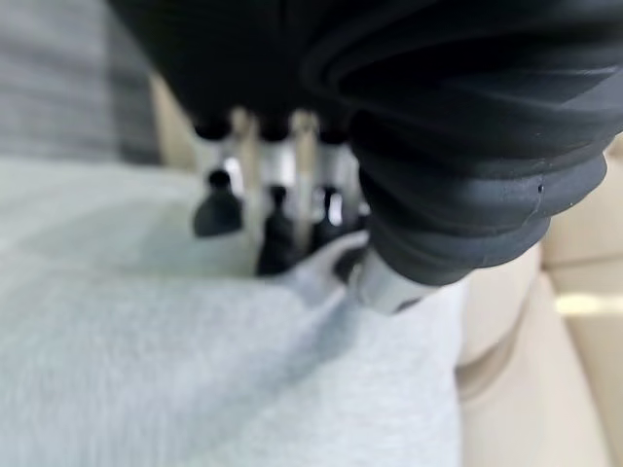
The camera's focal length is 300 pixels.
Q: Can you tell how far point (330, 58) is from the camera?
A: I'd estimate 6.1 cm.
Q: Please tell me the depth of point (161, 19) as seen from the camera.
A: Around 6.5 cm.
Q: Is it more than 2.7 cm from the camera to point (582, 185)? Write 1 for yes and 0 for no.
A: 1
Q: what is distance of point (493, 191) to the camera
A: That's 6.0 cm.
